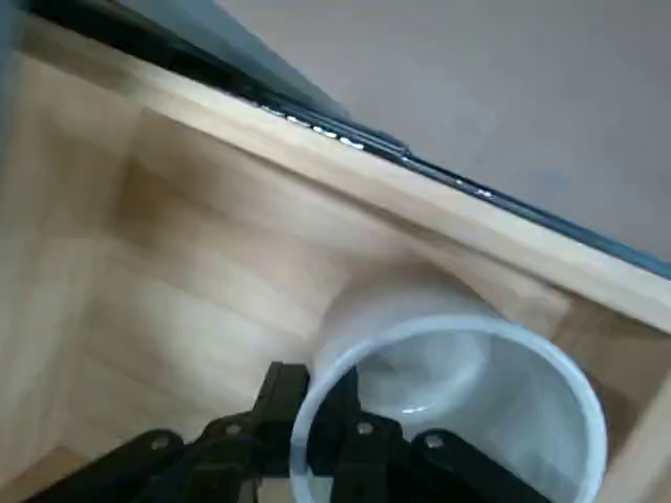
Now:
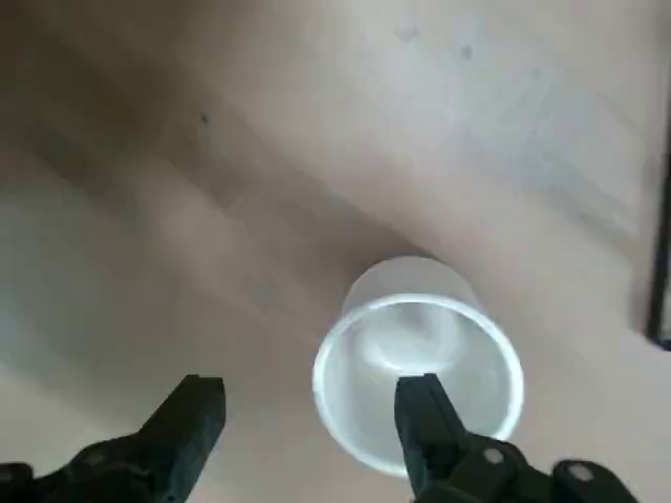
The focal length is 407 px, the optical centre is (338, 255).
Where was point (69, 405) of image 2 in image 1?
out of view
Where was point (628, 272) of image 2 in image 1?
out of view
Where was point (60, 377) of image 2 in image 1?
out of view
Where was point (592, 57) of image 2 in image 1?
out of view
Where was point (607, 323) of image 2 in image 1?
out of view
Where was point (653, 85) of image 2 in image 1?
out of view
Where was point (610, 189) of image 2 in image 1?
out of view
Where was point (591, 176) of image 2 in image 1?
out of view
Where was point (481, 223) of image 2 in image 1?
out of view
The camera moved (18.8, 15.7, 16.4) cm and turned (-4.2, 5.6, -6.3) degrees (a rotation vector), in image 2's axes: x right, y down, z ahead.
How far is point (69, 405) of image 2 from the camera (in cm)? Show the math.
In image 1: out of view, so can't triangulate
Estimated depth ≈ 32.4 cm
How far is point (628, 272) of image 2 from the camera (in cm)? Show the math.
In image 1: out of view, so can't triangulate
Estimated depth ≈ 24.1 cm
